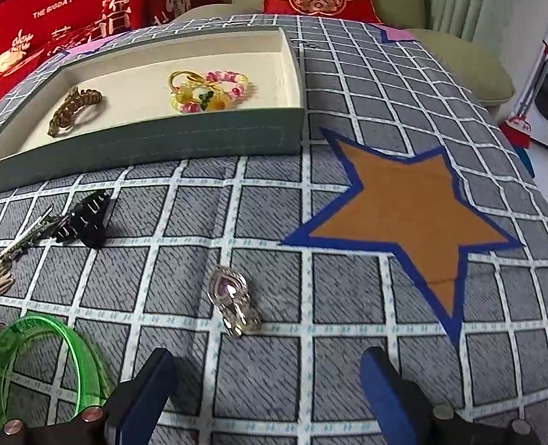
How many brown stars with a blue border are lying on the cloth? One star
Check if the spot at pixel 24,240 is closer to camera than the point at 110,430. no
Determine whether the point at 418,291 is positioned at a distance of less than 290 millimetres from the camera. yes
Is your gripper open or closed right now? Your gripper is open, with a gap between its two fingers.
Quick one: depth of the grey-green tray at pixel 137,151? about 178 millimetres
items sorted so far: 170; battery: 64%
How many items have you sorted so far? I have sorted 170 items so far.
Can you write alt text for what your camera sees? A robot gripper over a grey checked cloth with small jewelry and hair accessories, a brown star with a blue border, and a shallow tray.
